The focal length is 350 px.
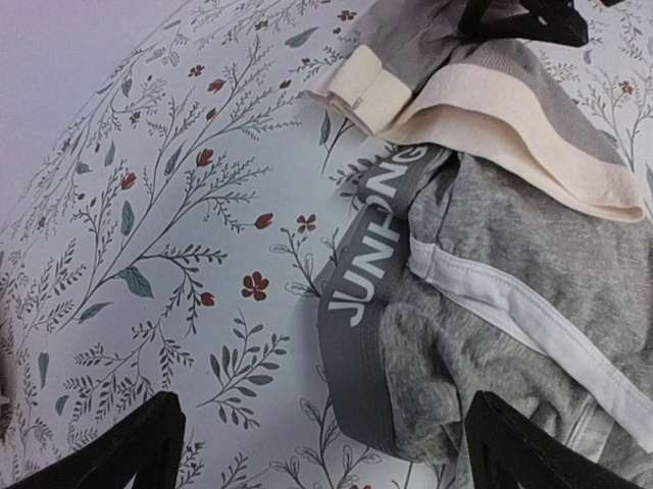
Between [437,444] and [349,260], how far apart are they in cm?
9.8

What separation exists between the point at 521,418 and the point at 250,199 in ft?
0.602

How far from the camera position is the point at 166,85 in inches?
11.03

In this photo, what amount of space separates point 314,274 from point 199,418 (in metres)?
0.106

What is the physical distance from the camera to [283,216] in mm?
201

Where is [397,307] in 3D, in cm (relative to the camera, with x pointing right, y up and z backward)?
(3.2, -2.9, -14.7)

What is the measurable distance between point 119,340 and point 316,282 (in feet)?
0.463

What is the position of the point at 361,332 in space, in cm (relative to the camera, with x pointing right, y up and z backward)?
(1.6, -3.9, -14.1)

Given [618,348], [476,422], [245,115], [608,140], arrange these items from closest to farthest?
1. [476,422]
2. [618,348]
3. [608,140]
4. [245,115]

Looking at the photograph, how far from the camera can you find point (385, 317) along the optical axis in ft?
0.469

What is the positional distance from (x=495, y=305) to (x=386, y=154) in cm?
10.6

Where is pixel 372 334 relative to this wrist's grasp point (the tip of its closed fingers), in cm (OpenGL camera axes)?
(2.0, 1.3, -4.4)

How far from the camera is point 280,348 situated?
17.5 centimetres

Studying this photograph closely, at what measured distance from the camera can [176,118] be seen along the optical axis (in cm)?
25.8

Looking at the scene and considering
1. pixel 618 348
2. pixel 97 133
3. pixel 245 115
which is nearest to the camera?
pixel 618 348

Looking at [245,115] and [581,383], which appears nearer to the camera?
[581,383]

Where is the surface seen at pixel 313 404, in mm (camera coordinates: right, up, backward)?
(-5, -83, -161)

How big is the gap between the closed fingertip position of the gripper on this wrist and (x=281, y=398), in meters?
0.080

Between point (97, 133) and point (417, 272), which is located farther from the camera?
point (97, 133)

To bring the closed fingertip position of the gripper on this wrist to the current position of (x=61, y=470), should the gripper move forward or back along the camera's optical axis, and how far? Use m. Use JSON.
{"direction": "back", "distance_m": 0.047}

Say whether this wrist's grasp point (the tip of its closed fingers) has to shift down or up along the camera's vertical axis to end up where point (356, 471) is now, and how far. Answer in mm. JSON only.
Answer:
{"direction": "down", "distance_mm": 61}

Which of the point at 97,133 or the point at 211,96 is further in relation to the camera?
the point at 97,133

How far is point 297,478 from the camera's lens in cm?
14.8

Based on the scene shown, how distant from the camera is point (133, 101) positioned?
0.286m

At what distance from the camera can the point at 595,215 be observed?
0.121m

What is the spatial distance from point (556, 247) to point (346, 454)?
13.7cm

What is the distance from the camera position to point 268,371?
171mm
